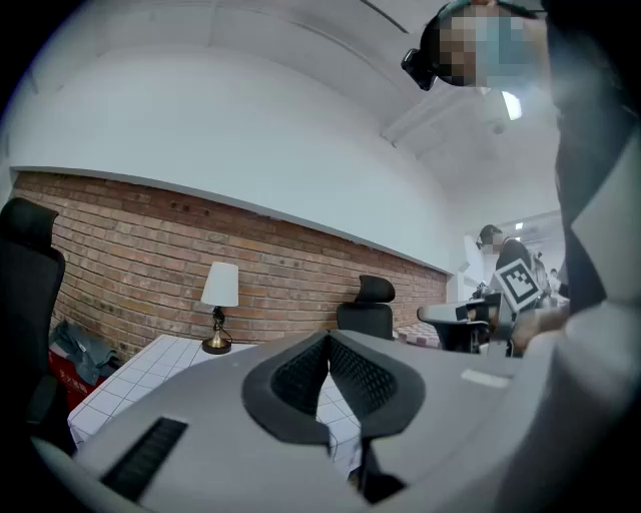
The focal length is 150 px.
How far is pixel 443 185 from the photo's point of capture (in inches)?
91.37

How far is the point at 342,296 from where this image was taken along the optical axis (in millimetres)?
1010

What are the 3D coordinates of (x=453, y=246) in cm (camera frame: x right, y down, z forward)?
(217.1, -15.0, 205.9)

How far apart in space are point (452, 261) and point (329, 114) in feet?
8.29

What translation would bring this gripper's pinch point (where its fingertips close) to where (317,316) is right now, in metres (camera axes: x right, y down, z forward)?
(-0.035, 0.319, 0.788)

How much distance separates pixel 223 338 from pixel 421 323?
72.79 inches

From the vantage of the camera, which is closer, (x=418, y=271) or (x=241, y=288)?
(x=241, y=288)

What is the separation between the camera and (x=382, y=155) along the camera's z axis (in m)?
1.32

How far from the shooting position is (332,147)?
986 mm

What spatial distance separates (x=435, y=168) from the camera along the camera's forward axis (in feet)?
6.63

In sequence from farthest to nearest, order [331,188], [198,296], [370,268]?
1. [370,268]
2. [331,188]
3. [198,296]

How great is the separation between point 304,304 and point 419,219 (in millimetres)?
1473

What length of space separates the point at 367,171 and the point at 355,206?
1.375 ft

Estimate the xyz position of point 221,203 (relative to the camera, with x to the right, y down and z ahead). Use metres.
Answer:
(-0.546, -0.284, 0.712)

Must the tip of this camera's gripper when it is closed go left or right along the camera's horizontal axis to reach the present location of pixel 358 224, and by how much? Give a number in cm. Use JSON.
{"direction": "right", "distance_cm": 22.9}

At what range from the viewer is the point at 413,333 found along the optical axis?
109.6 cm

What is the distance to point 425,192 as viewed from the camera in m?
1.72

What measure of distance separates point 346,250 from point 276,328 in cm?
67.8

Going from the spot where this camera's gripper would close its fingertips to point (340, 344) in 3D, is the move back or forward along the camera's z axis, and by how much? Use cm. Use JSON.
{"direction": "back", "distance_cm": 2.1}

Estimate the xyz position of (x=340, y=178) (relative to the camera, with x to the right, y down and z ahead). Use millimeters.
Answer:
(121, -531, 971)

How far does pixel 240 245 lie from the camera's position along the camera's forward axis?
740 mm

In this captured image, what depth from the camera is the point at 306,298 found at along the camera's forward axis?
0.88 m

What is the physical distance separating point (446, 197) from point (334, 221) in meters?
2.88

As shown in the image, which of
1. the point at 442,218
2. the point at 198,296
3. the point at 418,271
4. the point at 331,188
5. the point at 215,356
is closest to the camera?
the point at 215,356

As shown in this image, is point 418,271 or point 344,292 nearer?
point 344,292

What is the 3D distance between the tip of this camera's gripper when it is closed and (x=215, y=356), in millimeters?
660

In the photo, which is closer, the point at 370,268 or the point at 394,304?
the point at 370,268
